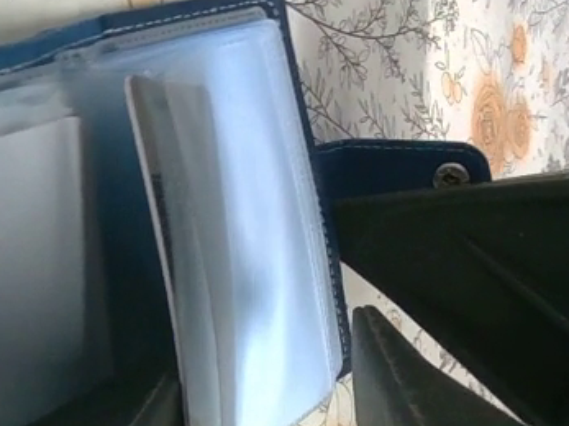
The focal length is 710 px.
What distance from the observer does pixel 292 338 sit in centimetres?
16.4

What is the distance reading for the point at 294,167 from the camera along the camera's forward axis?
0.162 metres

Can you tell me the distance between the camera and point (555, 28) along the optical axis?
1.240 feet

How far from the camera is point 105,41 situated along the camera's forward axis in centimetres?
13.0

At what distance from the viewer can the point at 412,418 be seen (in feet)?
0.280

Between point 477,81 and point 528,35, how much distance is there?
0.074m

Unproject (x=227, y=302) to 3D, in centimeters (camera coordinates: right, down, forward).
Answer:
(-1.2, 1.9, 14.6)

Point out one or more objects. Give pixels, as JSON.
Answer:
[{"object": "clear sleeve leaf", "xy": [246, 208]}]

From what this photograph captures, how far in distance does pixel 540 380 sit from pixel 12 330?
0.120m

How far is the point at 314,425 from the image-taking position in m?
0.198

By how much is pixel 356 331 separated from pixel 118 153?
0.189 feet

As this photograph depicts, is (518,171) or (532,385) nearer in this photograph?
(532,385)

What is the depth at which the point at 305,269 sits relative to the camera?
166 mm

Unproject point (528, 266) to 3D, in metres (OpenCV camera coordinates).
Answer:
(0.058, 0.013, 0.167)

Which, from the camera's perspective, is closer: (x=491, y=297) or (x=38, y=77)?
(x=38, y=77)

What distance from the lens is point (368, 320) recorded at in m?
0.133

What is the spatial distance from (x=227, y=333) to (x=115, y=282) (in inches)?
1.14

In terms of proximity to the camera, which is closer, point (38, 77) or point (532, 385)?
point (38, 77)
